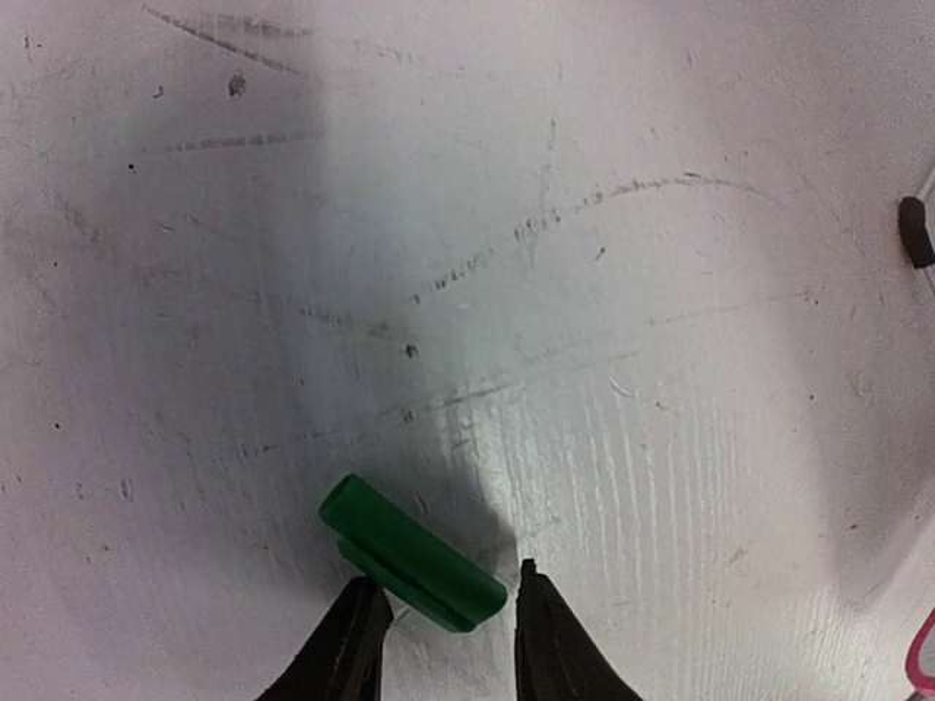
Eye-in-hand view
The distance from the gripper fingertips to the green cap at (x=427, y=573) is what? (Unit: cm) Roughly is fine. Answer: 1cm
